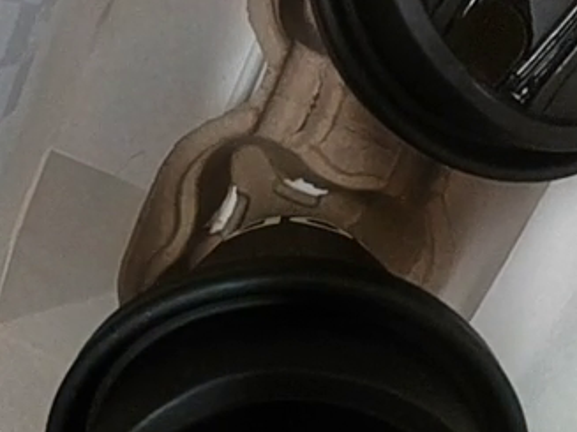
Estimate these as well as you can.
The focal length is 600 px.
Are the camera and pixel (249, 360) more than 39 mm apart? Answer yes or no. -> yes
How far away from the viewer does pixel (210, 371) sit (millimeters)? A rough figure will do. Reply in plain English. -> The image puts pixel (210, 371) at a depth of 73 mm.
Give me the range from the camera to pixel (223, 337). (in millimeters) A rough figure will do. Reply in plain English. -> In this image, the depth of pixel (223, 337) is roughly 80 mm.
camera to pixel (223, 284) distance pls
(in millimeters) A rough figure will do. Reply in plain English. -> As far as I can tell, pixel (223, 284) is 84 mm from the camera.
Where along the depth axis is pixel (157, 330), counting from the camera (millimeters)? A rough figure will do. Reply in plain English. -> In this image, the depth of pixel (157, 330) is roughly 85 mm.
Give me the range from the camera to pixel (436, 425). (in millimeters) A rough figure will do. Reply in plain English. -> The camera depth at pixel (436, 425) is 73 mm.
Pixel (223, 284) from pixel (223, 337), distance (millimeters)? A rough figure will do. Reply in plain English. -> The Euclidean distance from pixel (223, 284) to pixel (223, 337) measures 8 mm.
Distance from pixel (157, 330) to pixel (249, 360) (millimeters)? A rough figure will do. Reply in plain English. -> The estimated distance from pixel (157, 330) to pixel (249, 360) is 19 mm.
